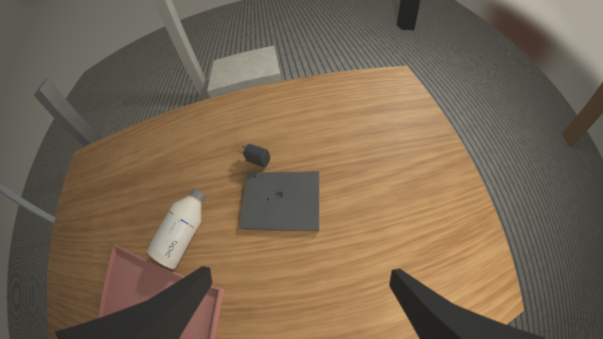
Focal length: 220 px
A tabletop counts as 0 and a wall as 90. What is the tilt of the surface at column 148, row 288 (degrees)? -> 0
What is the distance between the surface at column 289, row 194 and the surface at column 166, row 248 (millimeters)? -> 228
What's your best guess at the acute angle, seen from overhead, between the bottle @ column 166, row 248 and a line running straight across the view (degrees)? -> 65
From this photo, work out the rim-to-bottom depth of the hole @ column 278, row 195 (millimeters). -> 4
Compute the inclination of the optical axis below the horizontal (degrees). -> 60
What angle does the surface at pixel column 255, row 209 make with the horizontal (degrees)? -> 0
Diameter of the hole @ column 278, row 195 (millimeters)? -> 14
